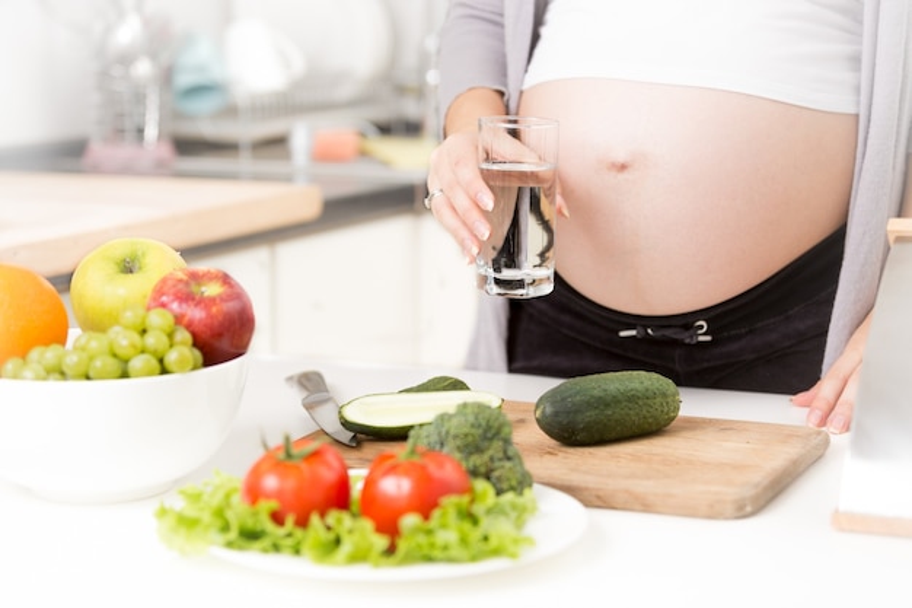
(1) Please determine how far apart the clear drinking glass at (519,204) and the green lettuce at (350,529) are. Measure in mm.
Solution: 585 mm
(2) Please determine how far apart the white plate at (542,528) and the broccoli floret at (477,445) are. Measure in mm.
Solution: 71 mm
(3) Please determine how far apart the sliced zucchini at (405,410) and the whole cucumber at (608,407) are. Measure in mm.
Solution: 158 mm
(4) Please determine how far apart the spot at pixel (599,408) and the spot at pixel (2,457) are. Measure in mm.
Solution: 437 mm
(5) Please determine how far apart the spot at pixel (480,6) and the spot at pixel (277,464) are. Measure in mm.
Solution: 994 mm
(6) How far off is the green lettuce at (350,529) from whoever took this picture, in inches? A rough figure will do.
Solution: 53 in
